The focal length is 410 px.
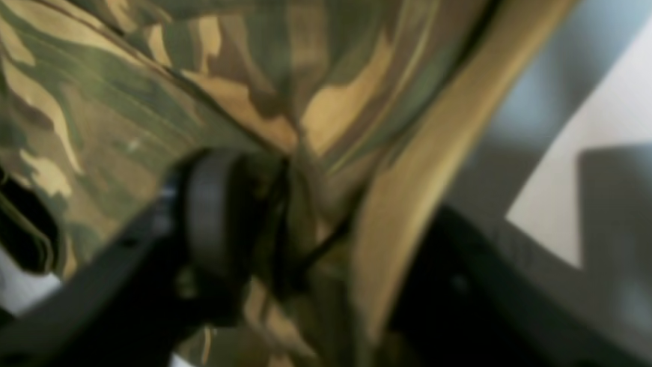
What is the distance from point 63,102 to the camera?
0.15 metres

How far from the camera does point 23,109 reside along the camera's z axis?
0.16 metres

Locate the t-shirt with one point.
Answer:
(120,95)

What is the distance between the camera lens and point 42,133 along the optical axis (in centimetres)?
15.9

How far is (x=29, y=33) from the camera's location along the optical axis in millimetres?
150

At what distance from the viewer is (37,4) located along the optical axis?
0.470 ft

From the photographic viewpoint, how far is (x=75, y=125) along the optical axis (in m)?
0.15
